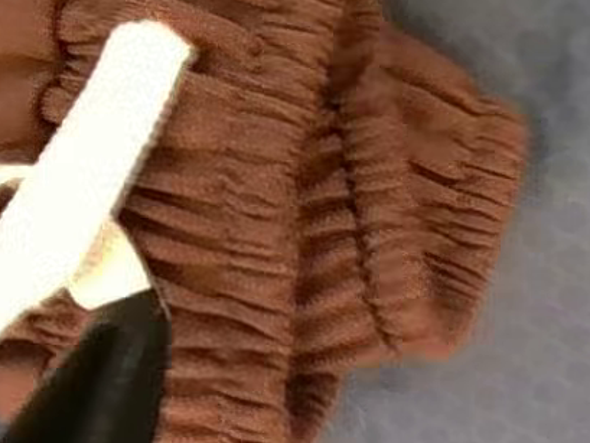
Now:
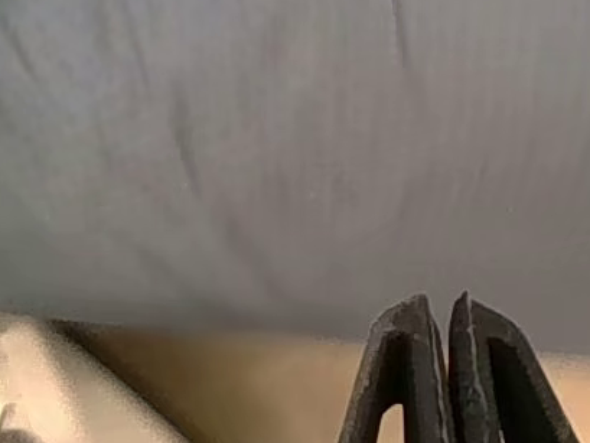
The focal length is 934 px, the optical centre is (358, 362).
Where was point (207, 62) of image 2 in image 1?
out of view
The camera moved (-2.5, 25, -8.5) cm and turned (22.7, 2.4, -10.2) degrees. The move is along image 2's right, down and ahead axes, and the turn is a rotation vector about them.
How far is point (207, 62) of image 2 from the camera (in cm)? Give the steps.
In image 1: out of view, so can't triangulate
Estimated depth ~ 29.0 cm
